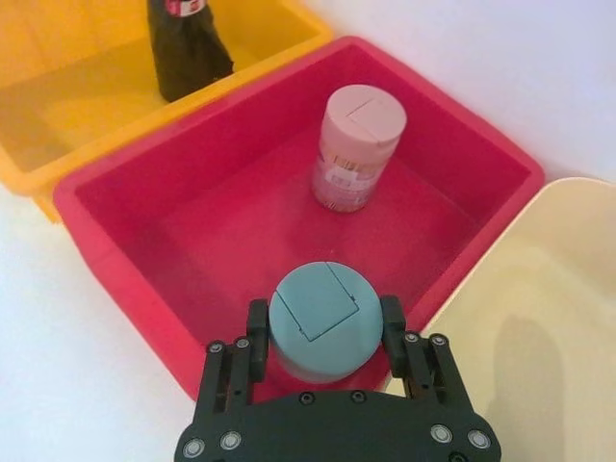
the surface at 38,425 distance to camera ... 20.3 centimetres.
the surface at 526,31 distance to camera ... 22.8 centimetres.
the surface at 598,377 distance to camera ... 25.2 centimetres.
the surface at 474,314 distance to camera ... 26.2 centimetres.
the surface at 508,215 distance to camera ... 22.0 centimetres.
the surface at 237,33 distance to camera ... 34.7 centimetres.
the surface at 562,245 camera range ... 27.6 centimetres.
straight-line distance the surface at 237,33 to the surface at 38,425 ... 33.2 centimetres.
